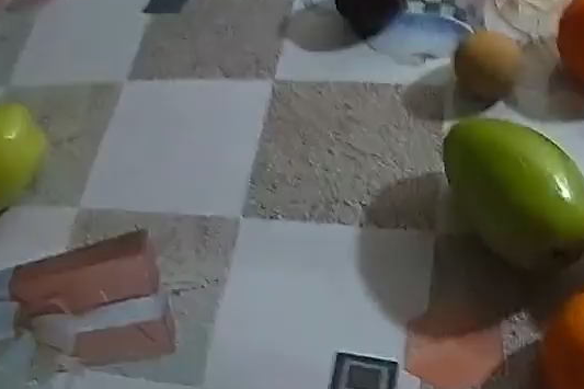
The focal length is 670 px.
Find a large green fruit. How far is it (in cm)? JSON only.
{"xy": [522, 193], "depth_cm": 20.0}
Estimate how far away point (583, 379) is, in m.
0.177
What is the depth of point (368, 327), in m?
0.215
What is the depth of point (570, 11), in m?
0.242
